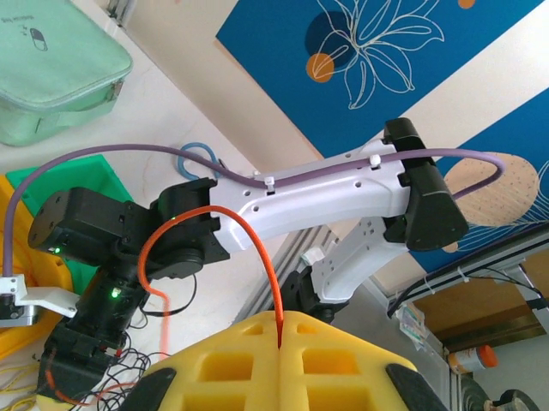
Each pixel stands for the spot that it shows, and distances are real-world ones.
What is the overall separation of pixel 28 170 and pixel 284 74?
0.537m

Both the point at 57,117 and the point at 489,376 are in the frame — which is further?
the point at 489,376

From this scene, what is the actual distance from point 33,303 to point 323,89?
640 mm

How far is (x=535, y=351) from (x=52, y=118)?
1.605 meters

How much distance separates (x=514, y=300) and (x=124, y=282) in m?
1.090

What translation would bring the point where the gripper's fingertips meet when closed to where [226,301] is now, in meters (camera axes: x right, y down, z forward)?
(-0.085, 0.130, 0.480)

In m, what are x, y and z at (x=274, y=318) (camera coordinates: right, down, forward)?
(0.000, 0.029, 0.087)

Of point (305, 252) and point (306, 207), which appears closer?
point (306, 207)

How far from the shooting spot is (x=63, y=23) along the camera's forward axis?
0.548 metres

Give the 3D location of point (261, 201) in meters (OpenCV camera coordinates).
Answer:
(-0.012, -0.003, 0.305)

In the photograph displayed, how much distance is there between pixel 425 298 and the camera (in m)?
1.077

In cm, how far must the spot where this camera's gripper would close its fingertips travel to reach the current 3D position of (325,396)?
3.6

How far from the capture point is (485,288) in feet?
3.264

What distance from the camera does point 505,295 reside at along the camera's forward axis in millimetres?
982

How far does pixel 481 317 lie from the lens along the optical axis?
1.043 metres

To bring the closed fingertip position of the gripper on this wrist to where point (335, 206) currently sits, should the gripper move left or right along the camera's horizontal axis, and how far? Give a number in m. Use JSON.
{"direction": "right", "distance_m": 0.053}

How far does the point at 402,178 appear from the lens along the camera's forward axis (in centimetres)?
29.3

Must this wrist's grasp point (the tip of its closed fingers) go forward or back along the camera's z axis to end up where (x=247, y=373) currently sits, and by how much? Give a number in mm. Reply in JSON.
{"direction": "back", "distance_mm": 22}

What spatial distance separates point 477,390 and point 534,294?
0.539 meters

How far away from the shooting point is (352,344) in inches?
2.83

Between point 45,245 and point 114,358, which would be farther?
point 114,358

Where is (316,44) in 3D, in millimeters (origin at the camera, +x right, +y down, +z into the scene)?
(88, -337, 702)

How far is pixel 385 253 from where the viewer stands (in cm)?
40.4

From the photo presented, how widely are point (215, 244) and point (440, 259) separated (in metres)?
0.673

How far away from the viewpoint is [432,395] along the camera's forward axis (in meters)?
0.055

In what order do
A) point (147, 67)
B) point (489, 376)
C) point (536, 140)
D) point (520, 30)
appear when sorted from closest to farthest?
1. point (520, 30)
2. point (536, 140)
3. point (147, 67)
4. point (489, 376)

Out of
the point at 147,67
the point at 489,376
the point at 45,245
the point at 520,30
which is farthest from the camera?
the point at 489,376
